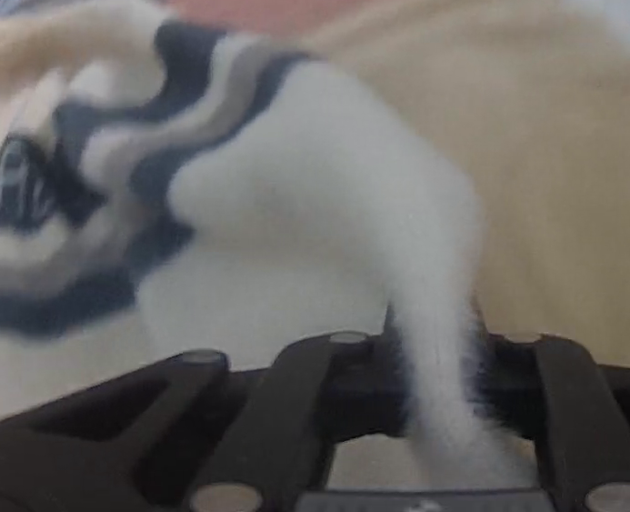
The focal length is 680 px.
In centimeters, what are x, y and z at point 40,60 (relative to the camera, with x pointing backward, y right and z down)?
(-50.6, -23.1, -15.0)

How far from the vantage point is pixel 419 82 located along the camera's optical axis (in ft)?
1.161

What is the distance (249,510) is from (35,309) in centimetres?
29.7

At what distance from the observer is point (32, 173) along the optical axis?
0.405 meters

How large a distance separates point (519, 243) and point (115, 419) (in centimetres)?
21.5

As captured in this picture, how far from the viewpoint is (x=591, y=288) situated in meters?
0.241

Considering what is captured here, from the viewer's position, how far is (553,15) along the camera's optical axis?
354 millimetres

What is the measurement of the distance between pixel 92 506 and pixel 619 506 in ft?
0.164

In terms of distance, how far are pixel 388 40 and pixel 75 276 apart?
22.7cm

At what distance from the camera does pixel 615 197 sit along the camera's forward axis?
26.1 cm

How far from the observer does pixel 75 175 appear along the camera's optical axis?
0.371 metres

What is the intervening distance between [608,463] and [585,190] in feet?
0.753

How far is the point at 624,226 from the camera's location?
250 mm

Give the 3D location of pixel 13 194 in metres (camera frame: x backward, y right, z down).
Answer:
(-0.394, -0.192, -0.032)

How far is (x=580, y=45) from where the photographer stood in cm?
33.1

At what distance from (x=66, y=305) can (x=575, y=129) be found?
0.856 ft

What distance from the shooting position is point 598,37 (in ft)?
1.076

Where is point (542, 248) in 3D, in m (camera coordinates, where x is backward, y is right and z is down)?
(-0.262, 0.091, -0.002)
